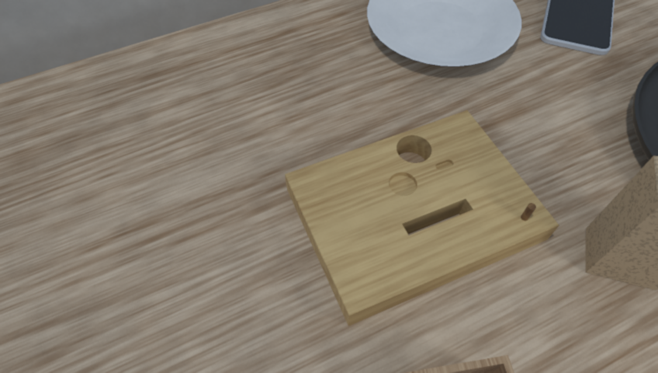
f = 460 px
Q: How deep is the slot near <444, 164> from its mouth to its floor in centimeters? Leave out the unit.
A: 0.3
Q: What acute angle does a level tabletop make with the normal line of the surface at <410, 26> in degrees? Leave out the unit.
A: 90
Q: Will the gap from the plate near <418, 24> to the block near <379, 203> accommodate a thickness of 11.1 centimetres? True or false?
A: False.
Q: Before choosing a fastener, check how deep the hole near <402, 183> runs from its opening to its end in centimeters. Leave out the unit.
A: 0.5
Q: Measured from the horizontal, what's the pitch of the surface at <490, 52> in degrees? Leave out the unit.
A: 30
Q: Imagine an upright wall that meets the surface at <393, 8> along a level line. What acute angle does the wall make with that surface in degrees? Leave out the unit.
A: 63
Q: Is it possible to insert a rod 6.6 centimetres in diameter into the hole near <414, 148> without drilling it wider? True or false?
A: False.
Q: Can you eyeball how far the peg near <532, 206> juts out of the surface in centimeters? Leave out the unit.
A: 1.8
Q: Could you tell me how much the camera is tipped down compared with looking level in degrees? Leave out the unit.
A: 57
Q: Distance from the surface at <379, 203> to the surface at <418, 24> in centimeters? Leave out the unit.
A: 26.7
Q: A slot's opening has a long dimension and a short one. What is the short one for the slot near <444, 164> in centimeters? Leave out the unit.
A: 0.7
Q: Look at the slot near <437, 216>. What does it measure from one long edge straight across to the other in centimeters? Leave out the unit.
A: 1.2
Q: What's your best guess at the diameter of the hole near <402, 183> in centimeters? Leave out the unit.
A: 2.4
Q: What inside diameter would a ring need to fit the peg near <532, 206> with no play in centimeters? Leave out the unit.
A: 0.6
